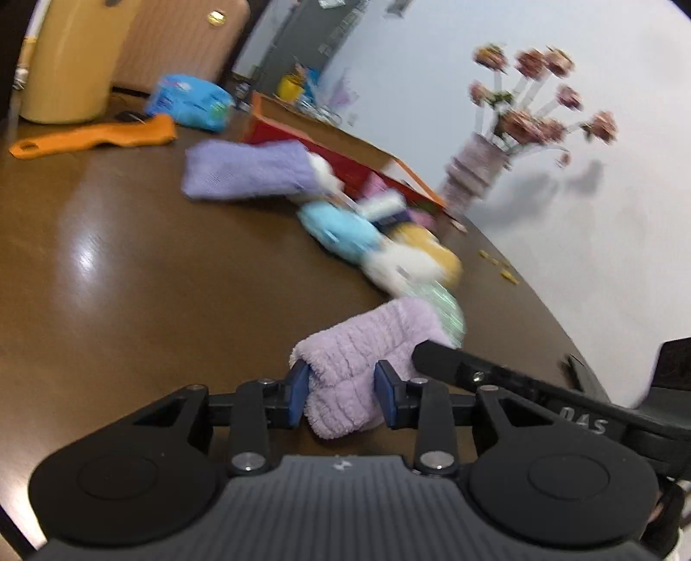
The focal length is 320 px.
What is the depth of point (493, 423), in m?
0.070
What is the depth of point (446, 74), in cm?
123.9
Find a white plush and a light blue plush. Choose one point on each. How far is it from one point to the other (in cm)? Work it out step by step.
White plush: pixel (394, 267), depth ≈ 30.8 cm
Light blue plush: pixel (346, 234), depth ≈ 31.6 cm
Offset across the image ≈ 5.7 cm
Depth offset = 31.6 - 30.8 = 0.8 cm
Total distance = sqrt(offset across the image^2 + depth offset^2) = sqrt(5.7^2 + 0.8^2) = 5.8 cm
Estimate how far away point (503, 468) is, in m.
0.050
